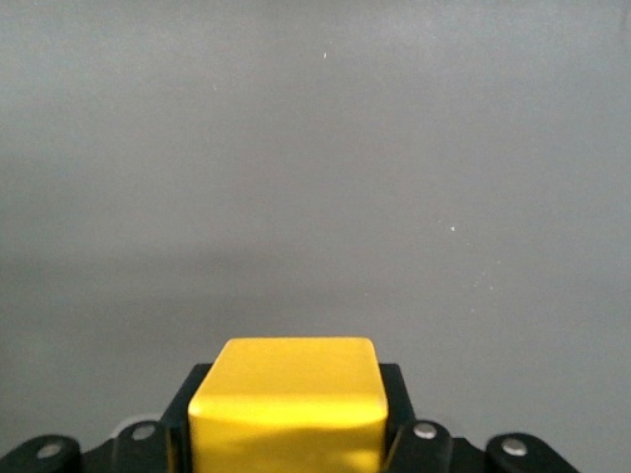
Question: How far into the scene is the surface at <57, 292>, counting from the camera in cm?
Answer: 58.3 centimeters

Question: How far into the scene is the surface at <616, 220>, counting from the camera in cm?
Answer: 53.4 centimeters

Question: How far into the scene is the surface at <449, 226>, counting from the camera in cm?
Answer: 54.3 centimeters

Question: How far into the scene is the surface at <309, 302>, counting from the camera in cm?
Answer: 57.4 centimeters

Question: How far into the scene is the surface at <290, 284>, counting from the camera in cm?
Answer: 56.8 centimeters

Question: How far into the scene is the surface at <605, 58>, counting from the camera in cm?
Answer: 49.1 centimeters

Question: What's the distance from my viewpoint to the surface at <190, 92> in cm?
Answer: 51.6 centimeters

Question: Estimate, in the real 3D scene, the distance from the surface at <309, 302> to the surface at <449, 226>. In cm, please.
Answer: 18.4 centimeters

